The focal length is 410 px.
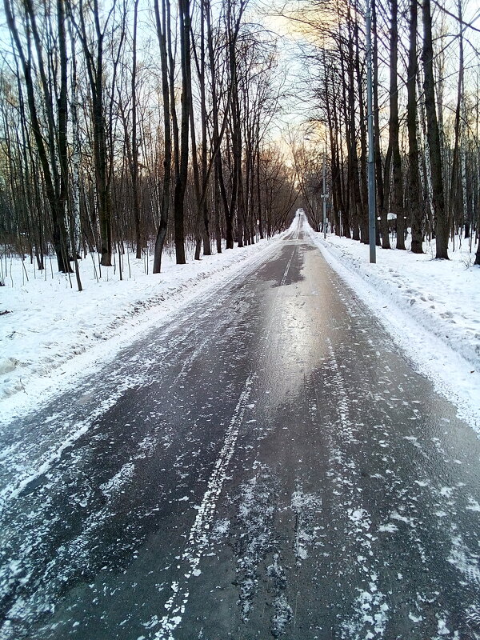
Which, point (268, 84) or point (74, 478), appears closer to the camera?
point (74, 478)

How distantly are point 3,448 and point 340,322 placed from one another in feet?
17.0

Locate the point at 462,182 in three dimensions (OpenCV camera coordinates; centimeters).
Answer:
(1851, -1144, 3406)

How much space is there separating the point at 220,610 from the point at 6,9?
55.6 feet

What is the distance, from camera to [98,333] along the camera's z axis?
659 cm

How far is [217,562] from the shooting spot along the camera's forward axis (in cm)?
208

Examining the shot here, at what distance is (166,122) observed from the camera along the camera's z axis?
551 inches

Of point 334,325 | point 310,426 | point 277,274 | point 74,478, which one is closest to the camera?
point 74,478

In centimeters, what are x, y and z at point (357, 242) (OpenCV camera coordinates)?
(818, -544, 2852)

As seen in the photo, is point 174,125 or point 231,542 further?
point 174,125

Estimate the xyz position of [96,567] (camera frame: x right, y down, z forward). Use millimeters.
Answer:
(-733, 1264, 2086)

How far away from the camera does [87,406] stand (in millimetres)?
4055

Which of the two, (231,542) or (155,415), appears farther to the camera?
(155,415)

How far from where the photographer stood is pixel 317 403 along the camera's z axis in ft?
12.7

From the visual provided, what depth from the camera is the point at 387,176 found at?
21641 millimetres

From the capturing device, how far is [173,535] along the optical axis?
7.49ft

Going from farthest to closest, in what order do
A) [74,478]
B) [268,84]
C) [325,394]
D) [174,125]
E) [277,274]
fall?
[268,84], [174,125], [277,274], [325,394], [74,478]

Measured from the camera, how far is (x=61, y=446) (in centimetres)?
330

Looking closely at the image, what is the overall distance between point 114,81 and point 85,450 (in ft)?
59.1

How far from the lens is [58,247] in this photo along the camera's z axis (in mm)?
17453

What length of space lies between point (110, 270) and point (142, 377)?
13050 mm

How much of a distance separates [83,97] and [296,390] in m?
23.9

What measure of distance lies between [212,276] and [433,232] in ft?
94.7
